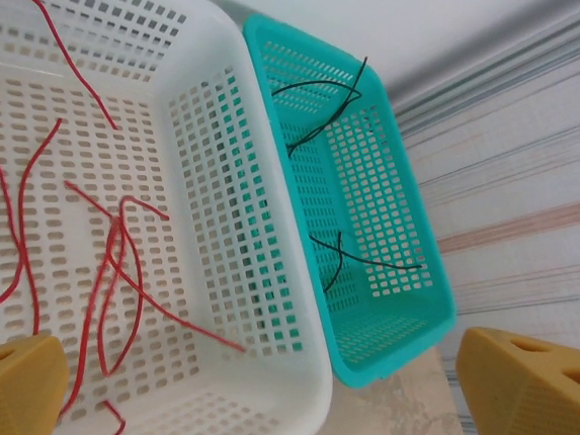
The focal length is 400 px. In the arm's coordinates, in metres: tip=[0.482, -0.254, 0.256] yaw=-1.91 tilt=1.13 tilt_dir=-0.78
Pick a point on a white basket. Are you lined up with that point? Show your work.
White basket: pixel (228, 167)
Where the gripper would land if lowered straight down: (9, 389)
Offset right in the picture ≈ 0.110 m
Offset up in the picture ≈ 0.184 m
Picture right, in the arm's axes = (cos(yaw), sin(yaw)) = (cos(-1.91), sin(-1.91)) = (-0.333, -0.943)
Picture up, in the arm's axes = (-sin(yaw), cos(yaw)) = (0.943, -0.333)
Move = offset right × picture right + offset up × picture up = 0.110 × (-0.333, -0.943) + 0.184 × (0.943, -0.333) = (0.137, -0.165) m
Target = tip + move = (0.482, -0.254) + (0.137, -0.165) = (0.619, -0.419) m
Length of the move = √(0.137² + (-0.165)²) = 0.214 m
Lined up (within 0.02 m)? 0.214 ≥ 0.02, so no
